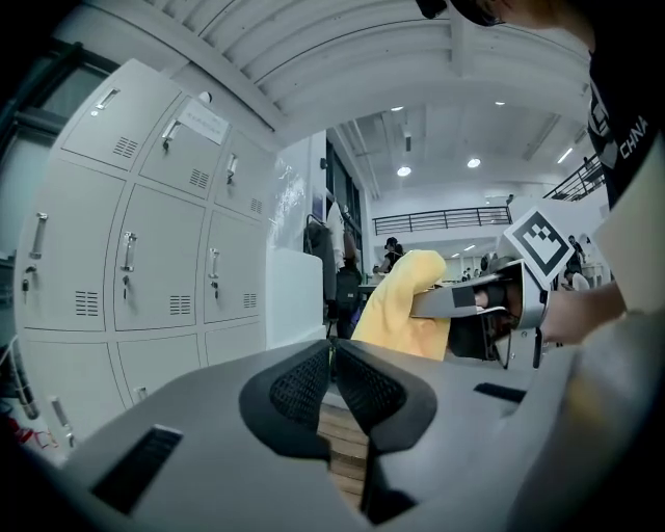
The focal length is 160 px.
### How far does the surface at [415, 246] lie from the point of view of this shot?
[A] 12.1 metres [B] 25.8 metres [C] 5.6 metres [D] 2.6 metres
[C]

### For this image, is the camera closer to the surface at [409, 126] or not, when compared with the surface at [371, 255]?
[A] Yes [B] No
[A]

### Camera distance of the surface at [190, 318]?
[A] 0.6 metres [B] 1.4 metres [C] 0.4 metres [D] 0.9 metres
[C]

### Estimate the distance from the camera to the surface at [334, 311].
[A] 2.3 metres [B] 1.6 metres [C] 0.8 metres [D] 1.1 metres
[B]

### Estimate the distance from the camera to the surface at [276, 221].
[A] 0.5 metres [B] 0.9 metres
[B]

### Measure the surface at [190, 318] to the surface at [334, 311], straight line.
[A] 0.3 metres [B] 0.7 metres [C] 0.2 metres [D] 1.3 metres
[D]

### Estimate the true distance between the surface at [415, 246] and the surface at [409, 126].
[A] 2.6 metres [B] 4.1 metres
[B]

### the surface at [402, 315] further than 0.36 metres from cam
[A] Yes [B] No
[B]

